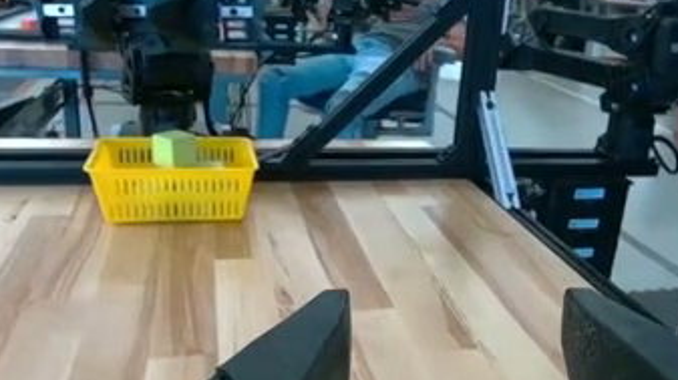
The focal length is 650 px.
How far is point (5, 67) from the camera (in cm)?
166.9
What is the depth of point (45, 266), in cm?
52.3
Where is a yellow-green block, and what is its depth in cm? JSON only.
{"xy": [172, 143], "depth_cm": 62.2}
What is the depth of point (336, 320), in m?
0.09
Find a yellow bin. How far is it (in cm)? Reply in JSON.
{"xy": [149, 194], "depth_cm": 60.3}
